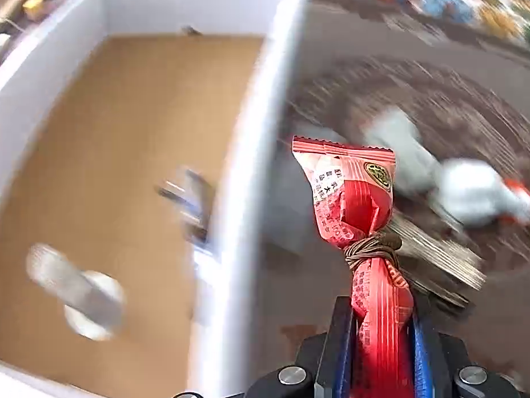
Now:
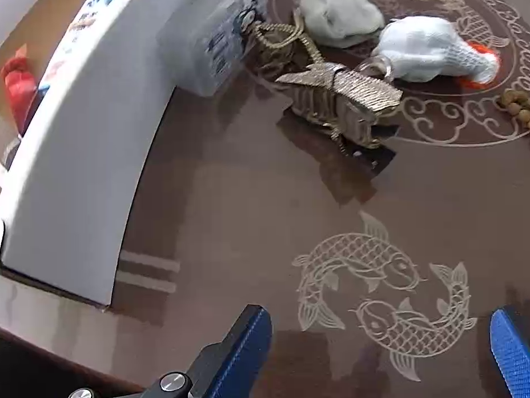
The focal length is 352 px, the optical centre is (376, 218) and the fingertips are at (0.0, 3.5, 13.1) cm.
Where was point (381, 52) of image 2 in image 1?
[447, 208]
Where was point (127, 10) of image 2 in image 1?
[249, 198]
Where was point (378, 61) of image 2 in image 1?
[447, 219]
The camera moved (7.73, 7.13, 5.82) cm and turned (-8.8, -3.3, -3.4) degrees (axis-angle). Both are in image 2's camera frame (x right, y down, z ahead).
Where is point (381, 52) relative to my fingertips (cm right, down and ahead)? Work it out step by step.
Match in image 1: (447, 208)
Lens distortion: too large to triangulate
Estimated depth: about 24.7 cm
Right of the camera: about 0.4 cm
Down from the camera: about -12.7 cm
Offset = (right, down, depth) - fingertips = (0.4, -12.7, 24.7) - (0.0, 3.5, 13.1) = (0.4, -16.2, 11.6) cm
If I closed now, would that point be between the fingertips? no
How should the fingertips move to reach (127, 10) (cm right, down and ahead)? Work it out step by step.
Match in image 1: (249, 198)
Lens distortion: too large to triangulate
Estimated depth: about 12.8 cm
Right of the camera: about -13.4 cm
Down from the camera: about -11.2 cm
Offset = (right, down, depth) - fingertips = (-13.4, -11.2, 12.8) - (0.0, 3.5, 13.1) = (-13.4, -14.7, -0.3) cm
If I closed now, would that point be between the fingertips? no
